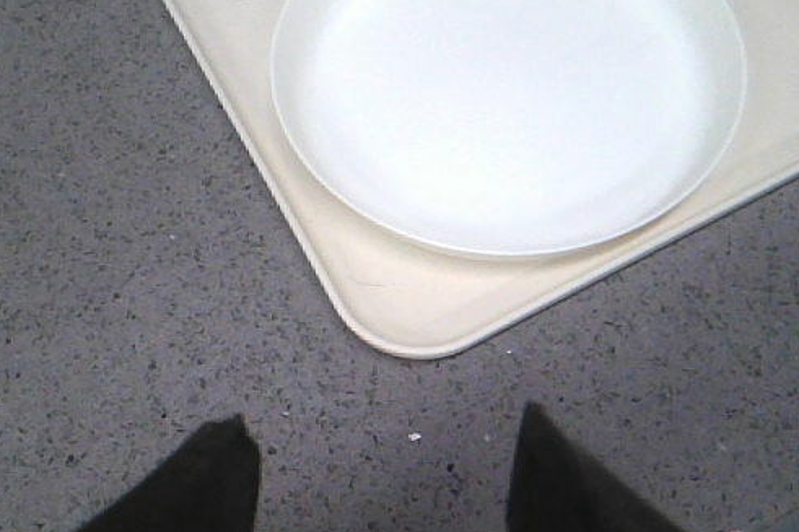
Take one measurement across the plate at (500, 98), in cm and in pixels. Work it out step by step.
Physical size ~ 17.9 cm
Opposite edges: (274, 100), (742, 100)
Size in pixels = 742 - 274 = 468 px
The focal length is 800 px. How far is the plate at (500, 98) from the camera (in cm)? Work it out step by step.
Depth = focal length * physical size / size in pixels = 800 * 17.9 / 468 = 30.6 cm
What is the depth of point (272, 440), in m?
0.271
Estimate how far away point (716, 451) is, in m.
0.261
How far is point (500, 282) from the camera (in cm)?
29.2
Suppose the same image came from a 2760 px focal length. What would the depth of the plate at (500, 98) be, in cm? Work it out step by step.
Depth = focal length * physical size / size in pixels = 2760 * 17.9 / 468 = 105.6 cm
